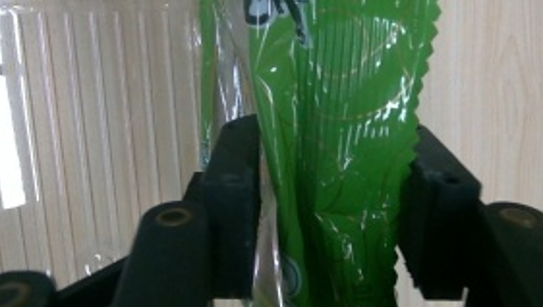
Measured point to point, the spot at pixel 485,80 and the packet seen at 339,66 are 20 centimetres apart.
Seen from the camera, the spot at pixel 207,221 lies at a depth of 7 centimetres.
The z-distance from the camera to the packet seen at 339,66 is 7 centimetres.
